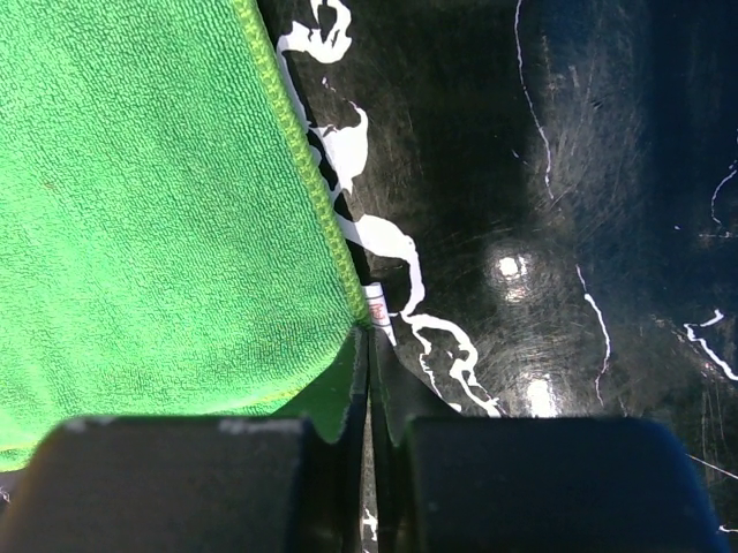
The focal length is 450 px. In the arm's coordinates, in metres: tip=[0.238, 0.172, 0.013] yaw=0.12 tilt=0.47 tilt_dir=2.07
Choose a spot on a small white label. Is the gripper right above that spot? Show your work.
Small white label: at (379, 304)
Spot straight below the gripper: (369, 336)
Offset right in the image: about 0.002 m
Offset up in the image: about 0.011 m
Image right, in the arm's axes = (cos(yaw), sin(yaw)) = (cos(0.12), sin(0.12)) = (0.993, 0.120)
Image up, in the arm's axes = (-sin(yaw), cos(yaw)) = (-0.120, 0.993)
Move = offset right * image right + offset up * image up = 0.002 * (0.993, 0.120) + 0.011 * (-0.120, 0.993) = (0.001, 0.011) m
Target = tip + move = (0.238, 0.172) + (0.001, 0.011) = (0.239, 0.183) m
Length of the move = sqrt(0.001^2 + 0.011^2) = 0.011 m
Lined up (within 0.02 m)? 0.011 < 0.02, so yes
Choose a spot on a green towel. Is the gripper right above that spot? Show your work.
Green towel: at (151, 207)
Spot straight below the gripper: (369, 336)
Offset right in the image: about -0.068 m
Offset up in the image: about 0.042 m
Image right, in the arm's axes = (cos(yaw), sin(yaw)) = (cos(0.12), sin(0.12)) = (0.993, 0.120)
Image up, in the arm's axes = (-sin(yaw), cos(yaw)) = (-0.120, 0.993)
Move = offset right * image right + offset up * image up = -0.068 * (0.993, 0.120) + 0.042 * (-0.120, 0.993) = (-0.073, 0.034) m
Target = tip + move = (0.238, 0.172) + (-0.073, 0.034) = (0.165, 0.206) m
Length of the move = sqrt((-0.073)^2 + 0.034^2) = 0.081 m
Lined up (within 0.02 m)? 0.081 >= 0.02, so no
